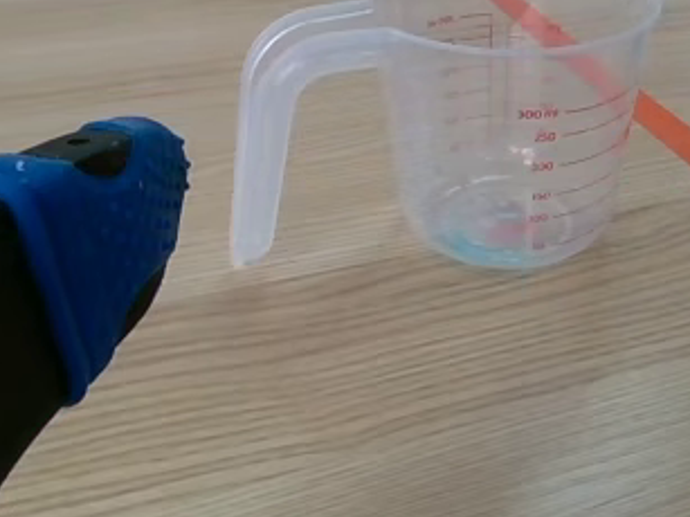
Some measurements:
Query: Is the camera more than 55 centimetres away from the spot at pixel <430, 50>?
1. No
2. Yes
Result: 1
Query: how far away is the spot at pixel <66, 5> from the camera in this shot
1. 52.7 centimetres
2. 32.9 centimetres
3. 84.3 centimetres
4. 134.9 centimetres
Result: 1
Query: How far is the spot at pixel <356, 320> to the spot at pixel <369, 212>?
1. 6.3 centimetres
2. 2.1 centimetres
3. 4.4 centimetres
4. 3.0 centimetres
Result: 1
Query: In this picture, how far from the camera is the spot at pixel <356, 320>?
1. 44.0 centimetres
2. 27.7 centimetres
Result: 2
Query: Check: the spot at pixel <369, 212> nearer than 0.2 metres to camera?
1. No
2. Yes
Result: 1
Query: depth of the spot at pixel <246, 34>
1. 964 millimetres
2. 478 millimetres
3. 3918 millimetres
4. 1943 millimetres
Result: 2
